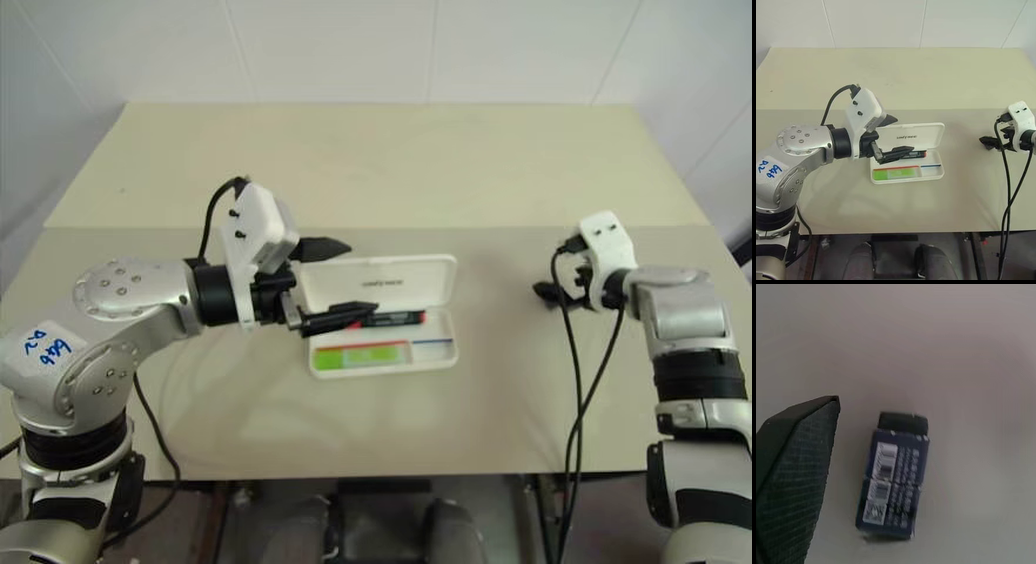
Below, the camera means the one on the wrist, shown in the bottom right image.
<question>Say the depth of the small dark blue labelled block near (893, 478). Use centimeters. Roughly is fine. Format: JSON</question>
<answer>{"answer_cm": 9}</answer>
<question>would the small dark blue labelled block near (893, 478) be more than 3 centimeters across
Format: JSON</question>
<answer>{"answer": false}</answer>
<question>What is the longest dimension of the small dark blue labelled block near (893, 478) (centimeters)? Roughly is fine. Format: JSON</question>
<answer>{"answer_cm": 3}</answer>
